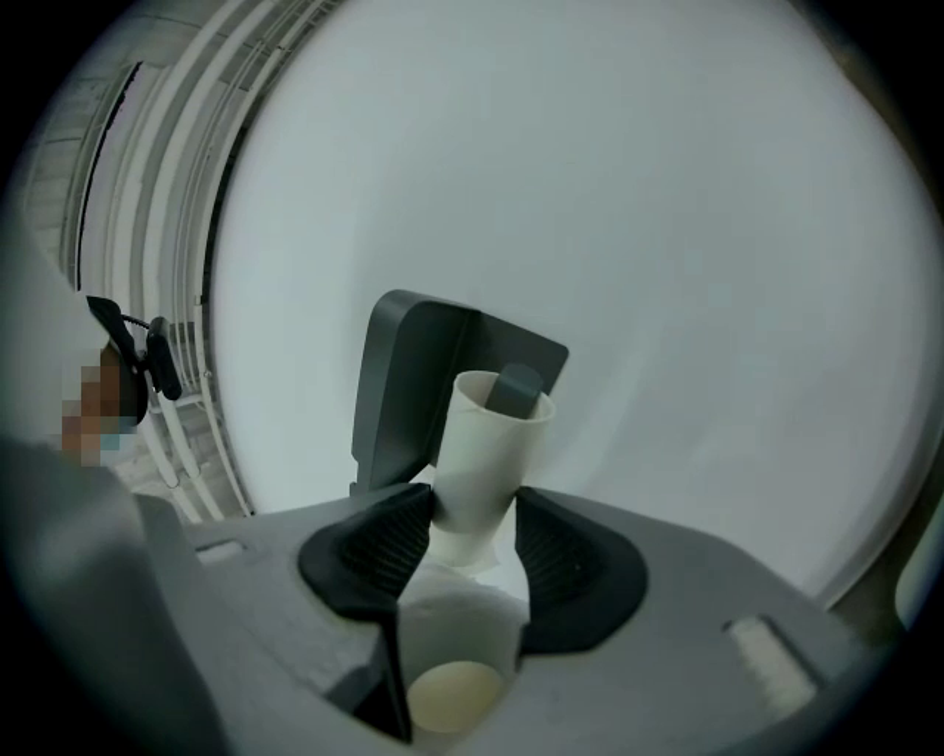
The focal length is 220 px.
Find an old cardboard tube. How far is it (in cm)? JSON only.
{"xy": [496, 443], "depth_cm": 7.9}
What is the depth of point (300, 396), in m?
0.35
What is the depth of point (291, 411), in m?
0.38
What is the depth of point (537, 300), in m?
0.17
